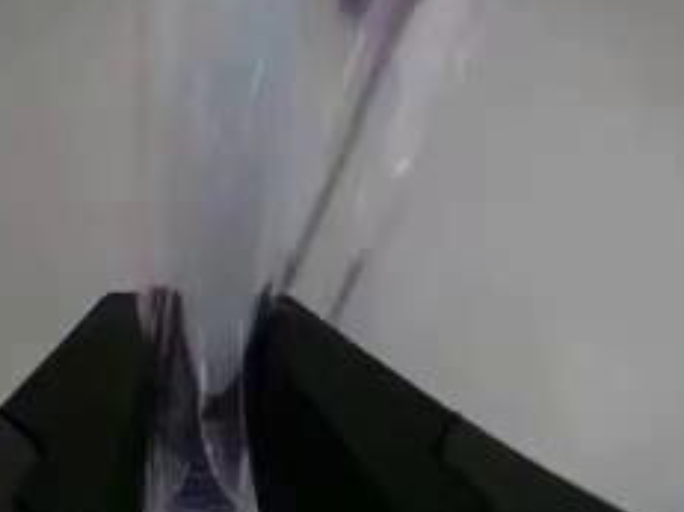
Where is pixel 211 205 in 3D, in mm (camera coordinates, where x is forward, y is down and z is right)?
(103, -5, -14)

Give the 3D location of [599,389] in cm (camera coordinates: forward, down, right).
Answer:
(17.0, 2.1, 3.9)

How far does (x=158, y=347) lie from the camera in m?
0.093

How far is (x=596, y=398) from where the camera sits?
170 mm

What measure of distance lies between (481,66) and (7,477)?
0.124m

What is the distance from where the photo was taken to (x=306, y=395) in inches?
3.26

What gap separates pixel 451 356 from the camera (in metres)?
0.168

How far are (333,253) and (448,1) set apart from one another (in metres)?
0.047

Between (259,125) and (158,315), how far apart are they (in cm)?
2.3

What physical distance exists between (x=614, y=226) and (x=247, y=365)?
8.7 cm

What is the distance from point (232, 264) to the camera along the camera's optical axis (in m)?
0.103

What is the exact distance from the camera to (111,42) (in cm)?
16.1

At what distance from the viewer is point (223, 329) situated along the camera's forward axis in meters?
0.103

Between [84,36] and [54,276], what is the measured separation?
0.042 meters

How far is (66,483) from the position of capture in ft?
0.206

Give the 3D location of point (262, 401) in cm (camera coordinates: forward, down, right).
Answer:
(9.5, 1.4, -0.8)

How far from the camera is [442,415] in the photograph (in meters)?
0.080

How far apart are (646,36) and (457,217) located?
0.043m
